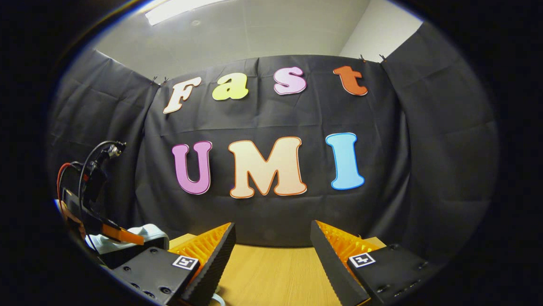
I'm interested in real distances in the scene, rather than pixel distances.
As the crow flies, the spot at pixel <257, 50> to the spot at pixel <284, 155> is 212 centimetres.
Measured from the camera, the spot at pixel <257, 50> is 181 centimetres away.
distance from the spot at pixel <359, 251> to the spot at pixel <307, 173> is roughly 64 centimetres
